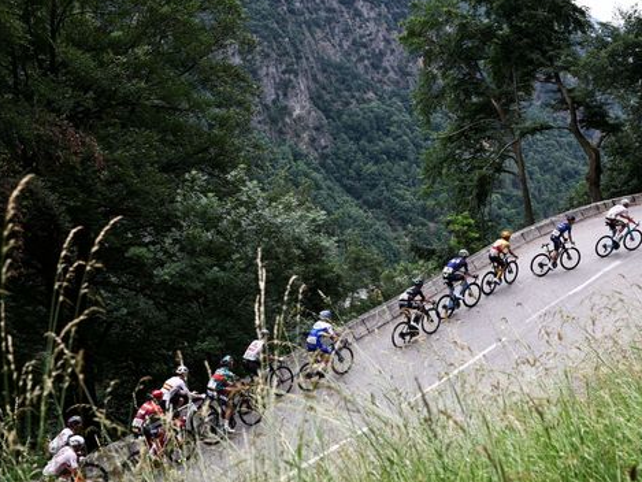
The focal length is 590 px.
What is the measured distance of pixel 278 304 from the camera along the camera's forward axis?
1830 cm

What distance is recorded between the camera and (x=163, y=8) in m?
19.5

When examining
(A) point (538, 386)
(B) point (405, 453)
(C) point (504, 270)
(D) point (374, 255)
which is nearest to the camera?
(B) point (405, 453)

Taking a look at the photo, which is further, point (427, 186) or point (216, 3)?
point (427, 186)

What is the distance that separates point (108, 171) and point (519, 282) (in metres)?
13.1

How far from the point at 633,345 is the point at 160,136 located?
58.8ft

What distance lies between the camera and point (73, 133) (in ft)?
47.8

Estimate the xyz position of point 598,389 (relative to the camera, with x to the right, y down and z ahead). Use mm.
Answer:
(1697, 911, 3669)

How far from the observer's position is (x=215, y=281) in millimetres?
17359

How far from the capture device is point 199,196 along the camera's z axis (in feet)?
62.0

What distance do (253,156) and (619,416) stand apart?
21.4 meters

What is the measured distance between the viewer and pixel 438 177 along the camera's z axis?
1382 inches

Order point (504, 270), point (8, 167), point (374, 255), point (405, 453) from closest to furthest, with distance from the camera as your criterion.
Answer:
1. point (405, 453)
2. point (8, 167)
3. point (504, 270)
4. point (374, 255)

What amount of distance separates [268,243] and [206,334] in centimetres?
342

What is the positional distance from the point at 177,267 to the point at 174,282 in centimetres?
61

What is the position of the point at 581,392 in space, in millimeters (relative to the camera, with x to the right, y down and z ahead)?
(1872, 1094, 4319)

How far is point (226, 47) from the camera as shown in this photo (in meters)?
22.2

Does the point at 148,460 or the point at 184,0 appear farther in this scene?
the point at 184,0

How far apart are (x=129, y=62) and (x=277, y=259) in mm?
7784

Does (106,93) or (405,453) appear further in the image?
(106,93)

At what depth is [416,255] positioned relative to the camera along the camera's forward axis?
3486 cm

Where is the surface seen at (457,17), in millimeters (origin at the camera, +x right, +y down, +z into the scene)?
(7401, -12142, 32636)

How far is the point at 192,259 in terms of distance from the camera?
1751 cm
